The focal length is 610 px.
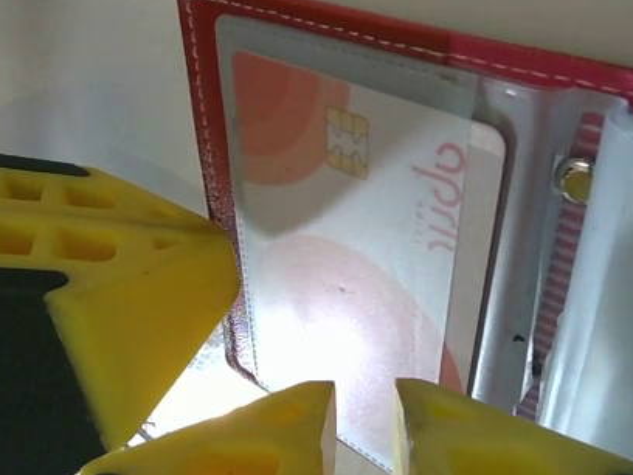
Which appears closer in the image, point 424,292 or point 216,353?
point 424,292

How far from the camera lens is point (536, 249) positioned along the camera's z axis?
3.30 inches

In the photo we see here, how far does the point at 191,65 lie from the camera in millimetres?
123

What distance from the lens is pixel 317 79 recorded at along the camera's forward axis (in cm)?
9.8

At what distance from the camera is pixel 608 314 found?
0.078 metres

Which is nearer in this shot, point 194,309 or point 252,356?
point 194,309

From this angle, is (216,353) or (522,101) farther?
(216,353)

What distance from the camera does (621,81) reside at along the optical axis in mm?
70

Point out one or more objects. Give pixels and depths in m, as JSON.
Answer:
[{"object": "snap stud", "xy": [576, 182], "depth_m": 0.077}, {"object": "chip", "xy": [348, 143], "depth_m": 0.099}]

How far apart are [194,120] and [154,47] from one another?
0.86 inches

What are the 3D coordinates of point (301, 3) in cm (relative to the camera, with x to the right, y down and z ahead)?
(-0.2, -3.9, 9.9)

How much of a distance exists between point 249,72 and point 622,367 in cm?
7.6

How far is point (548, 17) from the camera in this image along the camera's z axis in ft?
0.243

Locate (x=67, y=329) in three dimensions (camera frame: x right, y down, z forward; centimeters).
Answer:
(-3.8, 1.4, 9.7)

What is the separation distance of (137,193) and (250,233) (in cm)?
2.5

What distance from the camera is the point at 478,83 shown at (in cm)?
7.9

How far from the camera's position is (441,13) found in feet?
0.276

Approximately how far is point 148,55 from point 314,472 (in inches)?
4.19
